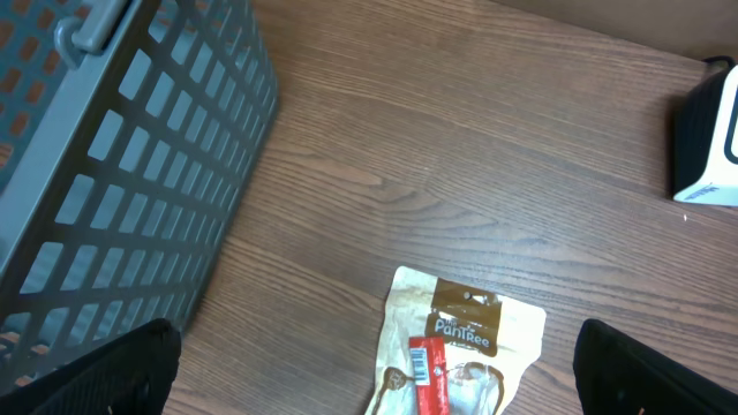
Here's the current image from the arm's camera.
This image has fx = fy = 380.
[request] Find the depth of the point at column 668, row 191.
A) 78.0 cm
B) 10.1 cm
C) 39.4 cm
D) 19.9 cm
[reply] C)
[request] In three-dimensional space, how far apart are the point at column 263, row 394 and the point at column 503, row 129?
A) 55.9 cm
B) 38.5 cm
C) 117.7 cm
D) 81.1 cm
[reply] B)
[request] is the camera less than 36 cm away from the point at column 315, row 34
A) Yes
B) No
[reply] B)
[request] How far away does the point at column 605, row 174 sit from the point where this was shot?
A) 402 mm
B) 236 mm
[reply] A)
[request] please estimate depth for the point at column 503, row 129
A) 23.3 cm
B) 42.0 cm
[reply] B)
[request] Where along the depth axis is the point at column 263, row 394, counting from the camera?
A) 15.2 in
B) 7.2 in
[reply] A)
